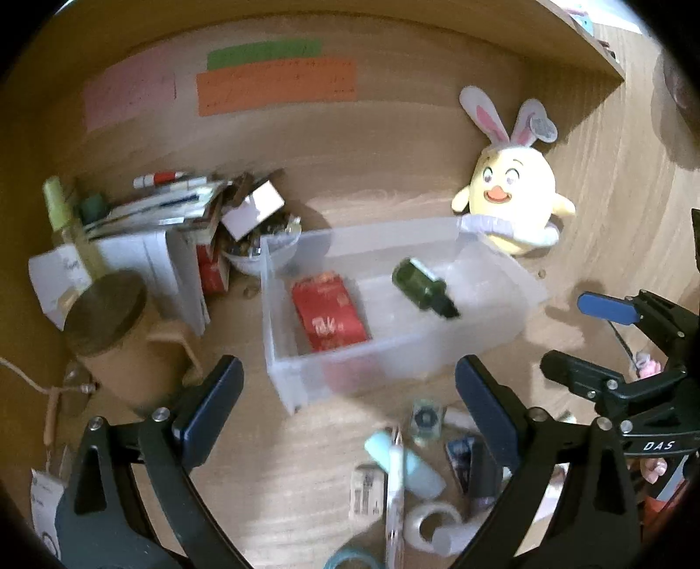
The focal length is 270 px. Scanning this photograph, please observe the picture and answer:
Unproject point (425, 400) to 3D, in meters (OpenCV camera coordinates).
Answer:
(0.063, 0.099, 0.204)

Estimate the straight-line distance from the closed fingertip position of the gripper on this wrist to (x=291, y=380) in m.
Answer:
0.064

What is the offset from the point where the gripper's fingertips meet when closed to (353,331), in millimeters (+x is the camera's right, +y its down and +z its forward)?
(4, 14, 132)

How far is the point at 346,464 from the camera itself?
0.173 metres

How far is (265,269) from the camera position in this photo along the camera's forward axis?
23.0cm

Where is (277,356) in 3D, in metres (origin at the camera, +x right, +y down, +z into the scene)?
(-0.049, 0.049, 0.172)

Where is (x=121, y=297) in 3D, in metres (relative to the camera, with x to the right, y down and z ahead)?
(-0.169, 0.011, 0.146)

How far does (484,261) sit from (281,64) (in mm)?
356

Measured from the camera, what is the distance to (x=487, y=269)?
0.298 meters

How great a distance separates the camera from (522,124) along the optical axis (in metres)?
0.318

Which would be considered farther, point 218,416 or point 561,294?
point 561,294

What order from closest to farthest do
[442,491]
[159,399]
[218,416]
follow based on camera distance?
[218,416], [442,491], [159,399]

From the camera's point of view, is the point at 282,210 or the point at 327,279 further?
the point at 282,210

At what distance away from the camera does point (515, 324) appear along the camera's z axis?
9.27 inches

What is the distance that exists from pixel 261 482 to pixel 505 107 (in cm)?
61.7

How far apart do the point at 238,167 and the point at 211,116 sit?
0.274 feet

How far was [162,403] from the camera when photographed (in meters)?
0.174

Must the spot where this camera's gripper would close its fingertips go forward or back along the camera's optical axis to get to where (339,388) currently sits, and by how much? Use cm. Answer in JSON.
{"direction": "forward", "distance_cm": 7.5}

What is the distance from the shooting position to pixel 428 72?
0.967ft

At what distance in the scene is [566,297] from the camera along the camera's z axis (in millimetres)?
313

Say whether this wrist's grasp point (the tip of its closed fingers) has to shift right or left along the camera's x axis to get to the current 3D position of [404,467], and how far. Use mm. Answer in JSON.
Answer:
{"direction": "right", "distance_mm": 40}

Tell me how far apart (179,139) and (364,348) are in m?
0.337

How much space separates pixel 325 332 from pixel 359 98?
0.305 metres

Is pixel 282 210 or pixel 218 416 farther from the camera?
pixel 282 210

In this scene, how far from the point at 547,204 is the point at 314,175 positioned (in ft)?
1.136

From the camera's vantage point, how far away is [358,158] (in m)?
0.360

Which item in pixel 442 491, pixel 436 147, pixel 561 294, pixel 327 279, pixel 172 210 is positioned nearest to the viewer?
pixel 442 491
